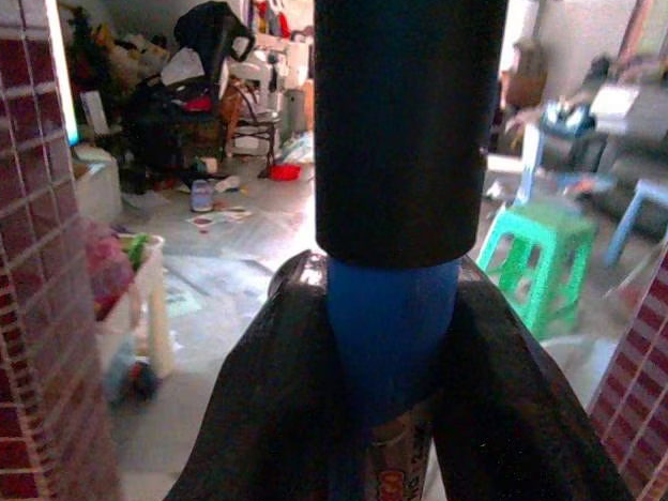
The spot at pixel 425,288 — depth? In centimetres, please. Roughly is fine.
About 6 cm
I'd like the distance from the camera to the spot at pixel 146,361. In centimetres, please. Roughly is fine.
About 120 cm
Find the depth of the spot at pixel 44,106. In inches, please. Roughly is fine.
About 18 in
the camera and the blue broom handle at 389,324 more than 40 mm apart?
Yes
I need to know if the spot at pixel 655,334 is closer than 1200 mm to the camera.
Yes
